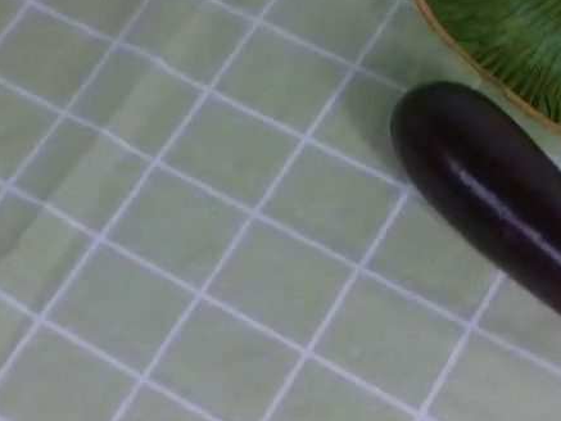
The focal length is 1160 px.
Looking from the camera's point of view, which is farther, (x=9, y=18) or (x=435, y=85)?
(x=9, y=18)

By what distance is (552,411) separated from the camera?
41.9cm

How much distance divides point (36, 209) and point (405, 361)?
16.3 cm

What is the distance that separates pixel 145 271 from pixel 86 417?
0.062 meters

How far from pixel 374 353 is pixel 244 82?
0.438 feet

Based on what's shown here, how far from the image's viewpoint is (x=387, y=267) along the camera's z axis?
45.1cm

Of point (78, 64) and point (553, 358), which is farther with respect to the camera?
point (78, 64)

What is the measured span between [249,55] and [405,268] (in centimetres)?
12.0

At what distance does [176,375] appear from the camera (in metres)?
0.440

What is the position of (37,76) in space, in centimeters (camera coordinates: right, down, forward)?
(-10.5, -5.8, 50.6)

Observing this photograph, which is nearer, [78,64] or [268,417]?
[268,417]

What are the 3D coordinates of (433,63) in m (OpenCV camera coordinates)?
(0.064, -0.062, 0.489)

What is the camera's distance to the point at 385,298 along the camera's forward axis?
0.444m

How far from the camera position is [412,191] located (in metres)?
0.464

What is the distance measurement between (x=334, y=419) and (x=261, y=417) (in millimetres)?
27

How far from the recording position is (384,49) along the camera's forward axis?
0.495 meters

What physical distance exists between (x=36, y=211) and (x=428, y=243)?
0.523ft

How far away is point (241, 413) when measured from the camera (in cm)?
43.1

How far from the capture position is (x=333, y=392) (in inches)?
16.96

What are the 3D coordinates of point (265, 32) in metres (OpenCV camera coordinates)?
(-0.007, -0.077, 0.506)

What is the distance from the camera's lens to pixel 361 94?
1.596 ft
